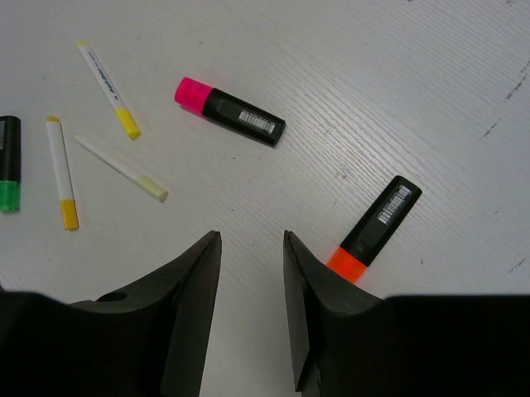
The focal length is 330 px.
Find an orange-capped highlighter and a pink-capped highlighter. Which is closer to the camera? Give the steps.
Orange-capped highlighter: at (359, 248), depth ≈ 25.4 cm
Pink-capped highlighter: at (197, 97), depth ≈ 29.1 cm
Compare the depths: 25.4 < 29.1
Closer to the camera: orange-capped highlighter
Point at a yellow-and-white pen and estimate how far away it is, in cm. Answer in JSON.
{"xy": [124, 115], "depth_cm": 32.2}
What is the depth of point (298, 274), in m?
0.097
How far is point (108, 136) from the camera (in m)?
0.330
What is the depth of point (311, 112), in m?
0.281
